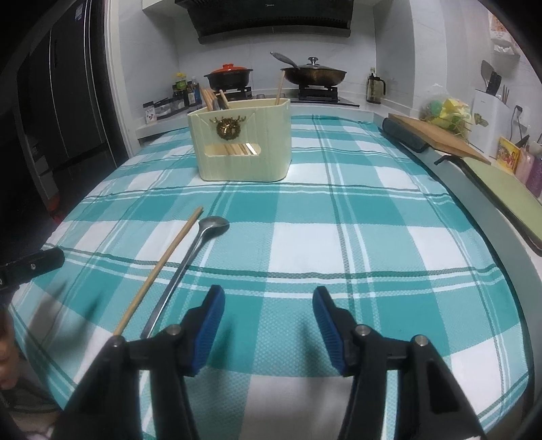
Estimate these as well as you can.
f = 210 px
In terms of distance from the camera, does pixel (434, 264) exceed pixel (334, 80)?
Answer:
No
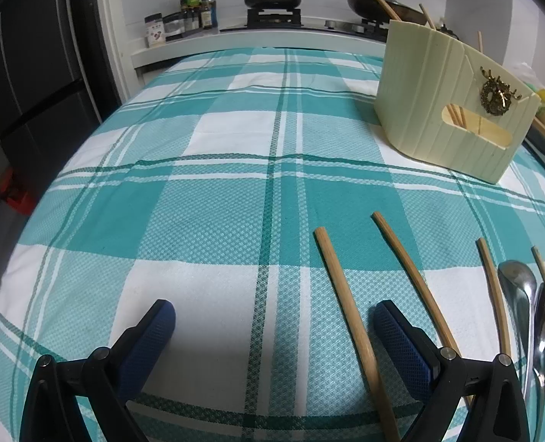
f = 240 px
In terms of distance from the camera, does pixel (253, 213) exceed pixel (301, 267)?
Answer:
Yes
